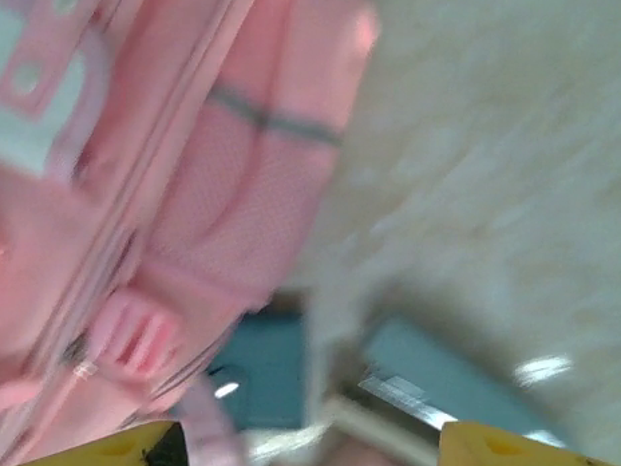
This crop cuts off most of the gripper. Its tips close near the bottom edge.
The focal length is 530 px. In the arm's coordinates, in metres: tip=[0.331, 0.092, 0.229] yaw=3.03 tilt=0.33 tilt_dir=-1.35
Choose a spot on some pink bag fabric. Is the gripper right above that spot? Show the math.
Pink bag fabric: at (115, 101)
Spot straight below the gripper: (350, 258)
Offset right in the image ≈ -0.091 m
Offset up in the image ≈ 0.077 m
Image right, in the arm's axes = (cos(yaw), sin(yaw)) = (cos(3.03), sin(3.03)) = (-0.994, 0.111)
Image up, in the arm's axes = (-sin(yaw), cos(yaw)) = (-0.111, -0.994)
Move = offset right · image right + offset up · image up = -0.091 · (-0.994, 0.111) + 0.077 · (-0.111, -0.994) = (0.082, -0.087) m
New position = tip + move = (0.331, 0.092) + (0.082, -0.087) = (0.413, 0.005) m
Length of the move = √(0.082² + (-0.087)²) = 0.120 m
Lined up (within 0.02 m)? 0.120 ≥ 0.02, so no
